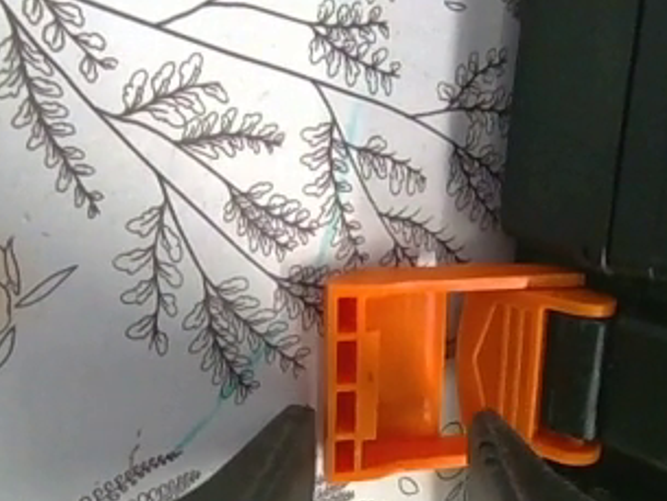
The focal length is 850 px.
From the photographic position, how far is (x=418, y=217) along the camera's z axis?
6.13 inches

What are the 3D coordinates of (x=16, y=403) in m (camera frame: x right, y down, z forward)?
(-0.044, 0.021, 0.120)

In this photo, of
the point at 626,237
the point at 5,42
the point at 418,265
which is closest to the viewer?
the point at 5,42

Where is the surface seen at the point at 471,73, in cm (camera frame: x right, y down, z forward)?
(2.5, -3.2, 15.6)

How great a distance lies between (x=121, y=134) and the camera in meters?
0.12

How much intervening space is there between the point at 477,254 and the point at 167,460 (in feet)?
0.23

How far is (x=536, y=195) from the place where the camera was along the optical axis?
153mm

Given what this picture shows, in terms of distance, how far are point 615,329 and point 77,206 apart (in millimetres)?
89

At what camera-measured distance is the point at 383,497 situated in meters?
0.17

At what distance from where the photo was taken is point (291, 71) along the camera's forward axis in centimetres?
13.5

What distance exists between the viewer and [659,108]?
0.13 metres

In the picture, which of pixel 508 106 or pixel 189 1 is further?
pixel 508 106

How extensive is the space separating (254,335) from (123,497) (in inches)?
1.27

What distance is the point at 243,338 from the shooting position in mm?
139

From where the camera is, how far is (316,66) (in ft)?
0.45

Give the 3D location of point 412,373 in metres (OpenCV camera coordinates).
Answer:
(0.014, 0.022, 0.152)

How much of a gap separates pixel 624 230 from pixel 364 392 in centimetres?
5.1

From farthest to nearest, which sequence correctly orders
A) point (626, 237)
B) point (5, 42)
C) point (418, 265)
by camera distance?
1. point (418, 265)
2. point (626, 237)
3. point (5, 42)

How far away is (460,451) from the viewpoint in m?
0.15

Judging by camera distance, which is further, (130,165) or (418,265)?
(418,265)

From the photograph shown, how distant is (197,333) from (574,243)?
0.07m

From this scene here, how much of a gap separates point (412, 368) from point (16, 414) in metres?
0.07

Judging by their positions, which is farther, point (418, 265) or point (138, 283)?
point (418, 265)
